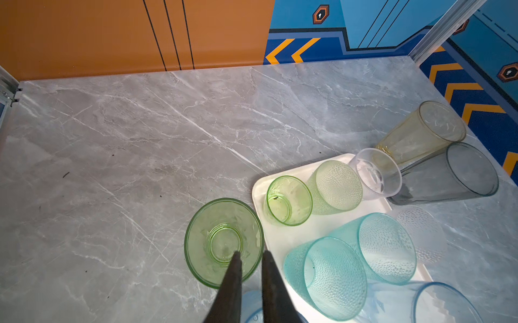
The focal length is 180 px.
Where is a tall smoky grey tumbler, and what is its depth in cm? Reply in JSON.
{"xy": [456, 174], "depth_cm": 27.3}
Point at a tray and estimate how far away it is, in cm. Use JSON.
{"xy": [283, 237], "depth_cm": 33.1}
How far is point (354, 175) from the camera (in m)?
0.292
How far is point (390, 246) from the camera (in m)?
0.235
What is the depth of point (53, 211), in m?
0.304
